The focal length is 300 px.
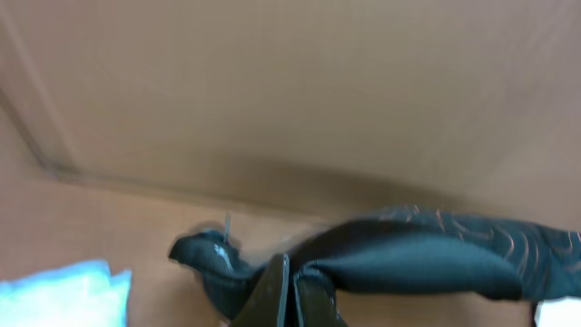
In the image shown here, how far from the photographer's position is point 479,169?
57.2 cm

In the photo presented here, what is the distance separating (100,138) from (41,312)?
30.4 cm

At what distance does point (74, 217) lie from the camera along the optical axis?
587mm

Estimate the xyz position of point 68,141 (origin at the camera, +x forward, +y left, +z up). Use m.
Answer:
(0.583, 0.446, 0.046)

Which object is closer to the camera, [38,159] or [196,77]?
[196,77]

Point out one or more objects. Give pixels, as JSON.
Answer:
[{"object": "shirt", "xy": [427, 263]}]

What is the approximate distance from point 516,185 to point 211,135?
2.058 feet

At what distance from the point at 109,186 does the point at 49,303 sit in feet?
0.86

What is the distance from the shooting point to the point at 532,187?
61.0cm

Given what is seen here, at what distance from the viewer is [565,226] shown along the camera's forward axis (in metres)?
0.71

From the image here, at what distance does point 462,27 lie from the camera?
372 mm

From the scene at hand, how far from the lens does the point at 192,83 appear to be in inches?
18.09

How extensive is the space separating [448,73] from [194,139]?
436 mm

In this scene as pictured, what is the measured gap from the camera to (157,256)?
57.8cm

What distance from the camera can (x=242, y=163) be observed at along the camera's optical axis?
59.5 centimetres

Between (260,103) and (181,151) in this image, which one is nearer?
(260,103)

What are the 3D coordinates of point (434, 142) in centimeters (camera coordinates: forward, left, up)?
(52.3, -25.4, 4.0)

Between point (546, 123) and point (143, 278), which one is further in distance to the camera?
point (143, 278)
